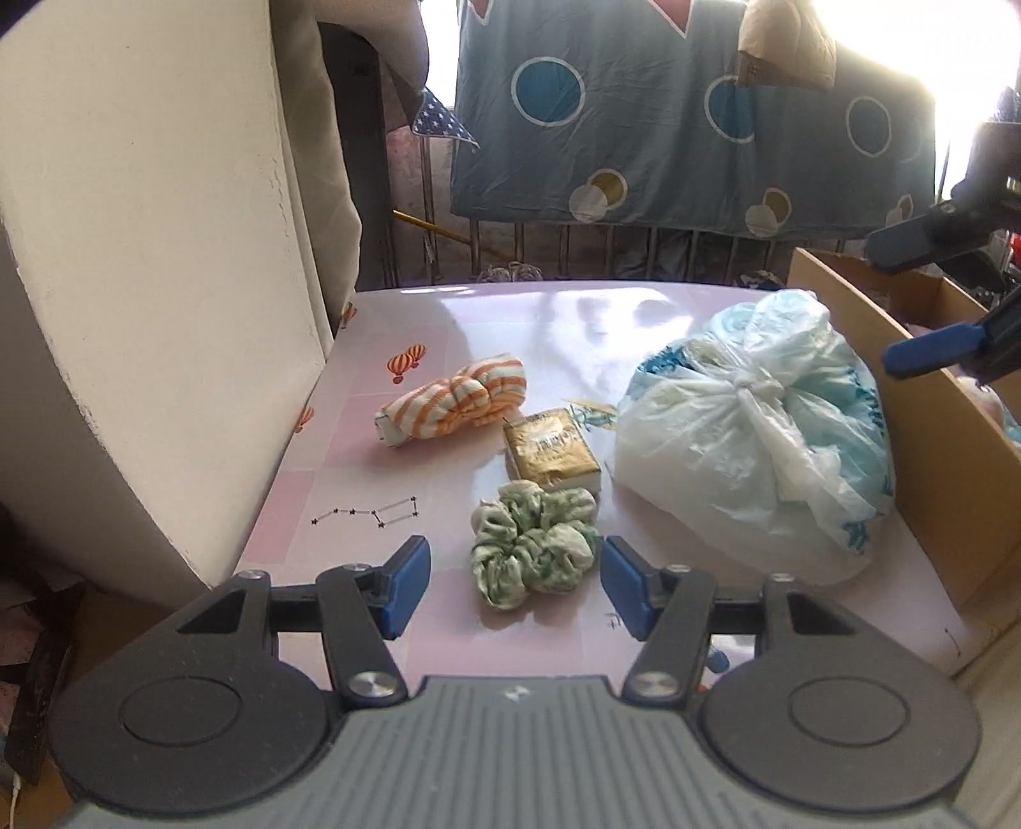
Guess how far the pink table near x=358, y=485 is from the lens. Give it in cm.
I'd estimate 35.4 cm.
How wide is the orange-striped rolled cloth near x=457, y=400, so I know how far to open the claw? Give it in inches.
1.8 in
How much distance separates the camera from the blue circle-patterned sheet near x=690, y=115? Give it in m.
1.109 m from the camera.
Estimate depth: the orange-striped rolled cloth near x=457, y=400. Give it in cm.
Maybe 37.4 cm.
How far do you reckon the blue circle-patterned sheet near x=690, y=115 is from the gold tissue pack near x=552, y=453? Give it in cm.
I get 133.0 cm.
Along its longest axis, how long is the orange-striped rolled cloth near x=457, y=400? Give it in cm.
It comes to about 13.0 cm.
